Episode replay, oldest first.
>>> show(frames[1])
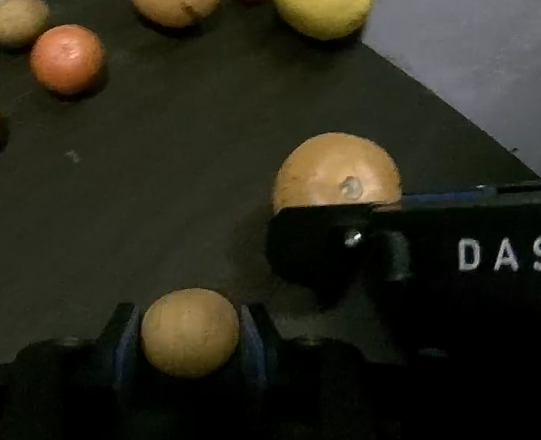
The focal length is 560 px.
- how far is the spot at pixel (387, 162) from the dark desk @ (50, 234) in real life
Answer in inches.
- 4.8 in.
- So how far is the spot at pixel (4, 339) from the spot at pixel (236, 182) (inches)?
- 4.3 in.
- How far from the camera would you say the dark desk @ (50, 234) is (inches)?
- 7.2 in.
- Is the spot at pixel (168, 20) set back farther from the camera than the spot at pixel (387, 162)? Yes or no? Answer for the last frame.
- Yes.
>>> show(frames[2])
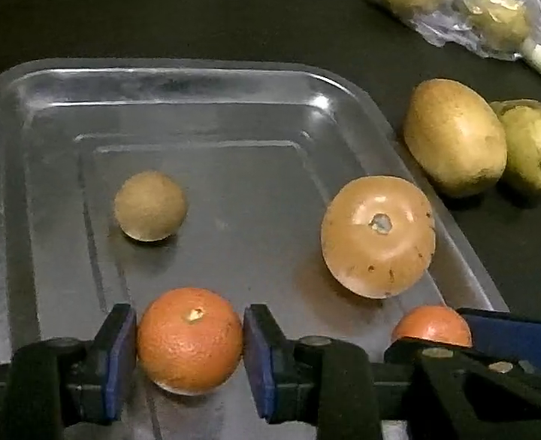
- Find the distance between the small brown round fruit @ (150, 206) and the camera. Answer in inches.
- 8.0 in.
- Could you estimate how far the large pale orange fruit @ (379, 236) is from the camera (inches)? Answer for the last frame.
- 8.2 in.
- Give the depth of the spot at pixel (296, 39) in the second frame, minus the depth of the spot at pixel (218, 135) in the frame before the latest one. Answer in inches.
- 5.2 in.
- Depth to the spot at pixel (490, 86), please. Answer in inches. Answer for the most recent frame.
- 16.4 in.
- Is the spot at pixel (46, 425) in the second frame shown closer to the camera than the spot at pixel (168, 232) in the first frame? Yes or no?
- Yes.
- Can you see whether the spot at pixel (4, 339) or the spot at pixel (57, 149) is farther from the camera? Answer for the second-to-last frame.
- The spot at pixel (57, 149).
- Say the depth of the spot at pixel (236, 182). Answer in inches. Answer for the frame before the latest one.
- 8.8 in.
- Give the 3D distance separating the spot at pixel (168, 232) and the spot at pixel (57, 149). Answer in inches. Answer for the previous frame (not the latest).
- 2.2 in.
